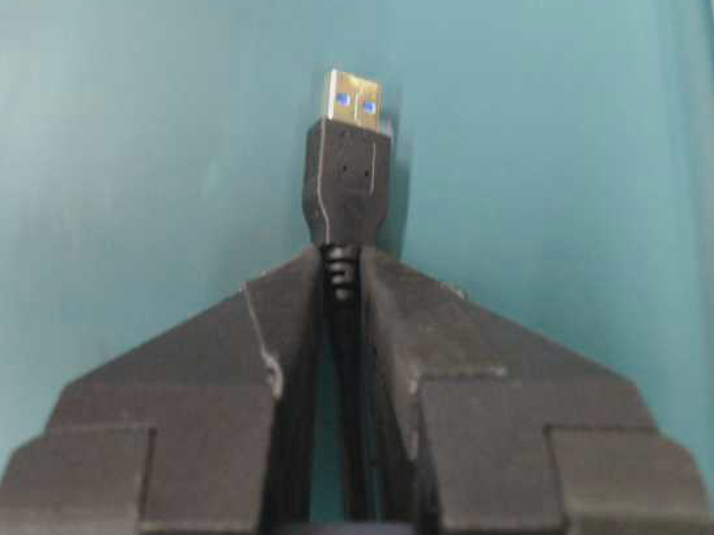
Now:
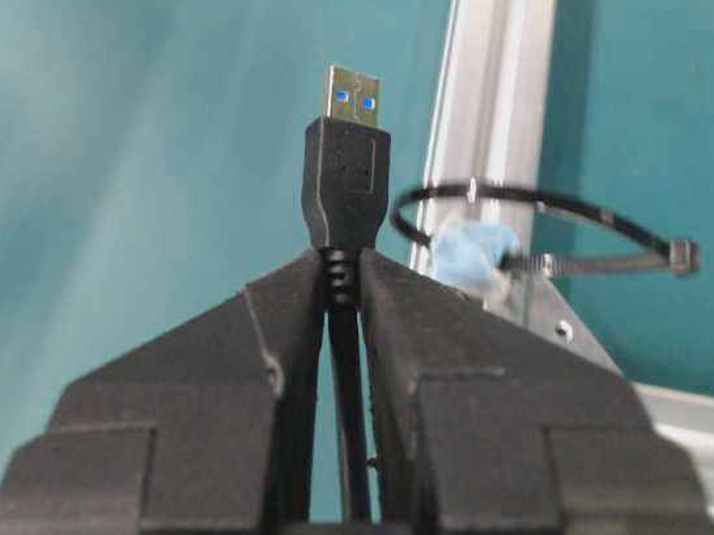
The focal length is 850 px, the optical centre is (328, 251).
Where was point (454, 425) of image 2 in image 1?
on the gripper
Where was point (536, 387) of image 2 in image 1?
on the gripper
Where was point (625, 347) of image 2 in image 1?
out of view
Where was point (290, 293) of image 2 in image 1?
on the gripper
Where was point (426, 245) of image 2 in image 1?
out of view
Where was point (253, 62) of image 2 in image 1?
out of view
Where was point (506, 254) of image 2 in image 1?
out of view
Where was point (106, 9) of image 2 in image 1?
out of view
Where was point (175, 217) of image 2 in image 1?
out of view
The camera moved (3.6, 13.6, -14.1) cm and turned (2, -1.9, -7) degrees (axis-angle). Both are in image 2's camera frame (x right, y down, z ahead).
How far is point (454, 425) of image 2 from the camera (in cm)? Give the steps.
Same point in image 1: it moves with the camera, so can't triangulate
Estimated depth ≈ 7.2 cm
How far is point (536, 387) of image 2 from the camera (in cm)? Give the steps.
Same point in image 1: it moves with the camera, so can't triangulate
Estimated depth ≈ 7.7 cm
